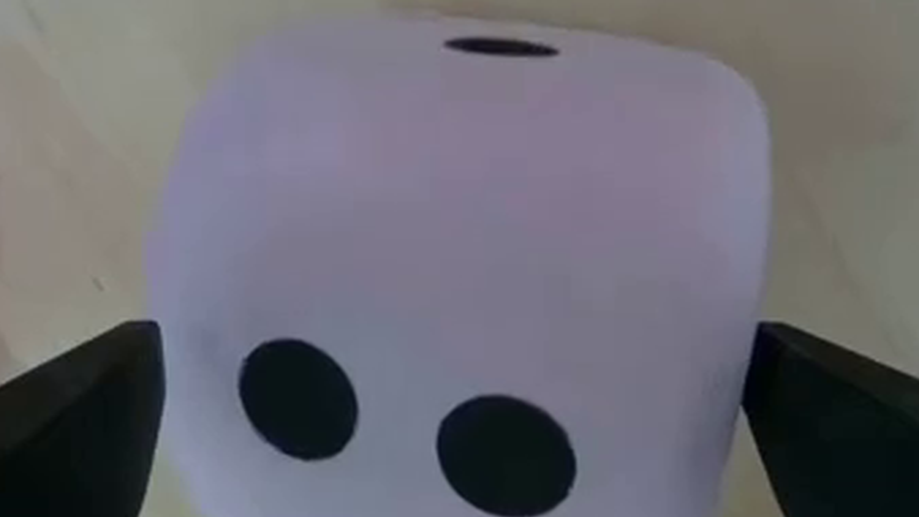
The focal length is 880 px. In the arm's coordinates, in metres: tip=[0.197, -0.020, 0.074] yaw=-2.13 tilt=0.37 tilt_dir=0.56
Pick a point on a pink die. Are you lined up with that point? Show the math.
Pink die: pixel (458, 336)
Spot straight below the gripper: (460, 334)
Offset right in the image ≈ -0.001 m
Offset up in the image ≈ -0.001 m
Image right, in the arm's axes = (cos(yaw), sin(yaw)) = (cos(-2.13), sin(-2.13)) = (-0.531, -0.848)
Image up, in the arm's axes = (-sin(yaw), cos(yaw)) = (0.848, -0.531)
Move = offset right × image right + offset up × image up = -0.001 × (-0.531, -0.848) + (-0.001) × (0.848, -0.531) = (0.000, 0.001) m
New position = tip + move = (0.197, -0.020) + (0.000, 0.001) = (0.197, -0.019) m
Length of the move = √(0.000² + 0.001²) = 0.001 m
Lined up (within 0.02 m)? 0.001 < 0.02, so yes
